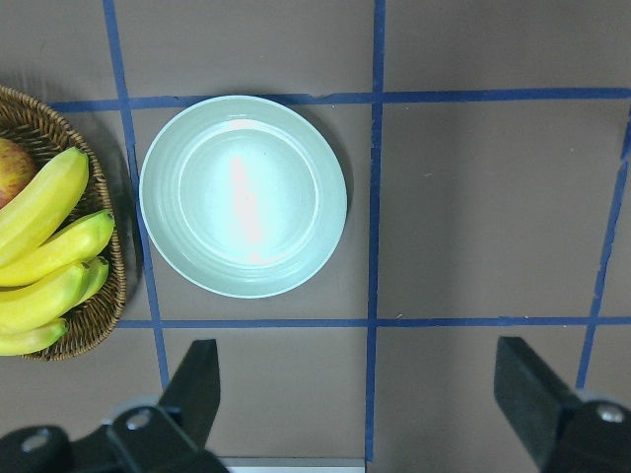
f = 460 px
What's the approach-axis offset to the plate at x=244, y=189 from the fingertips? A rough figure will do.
I'd say 12 in.
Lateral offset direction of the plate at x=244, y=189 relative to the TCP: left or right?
Going by the photo, left.
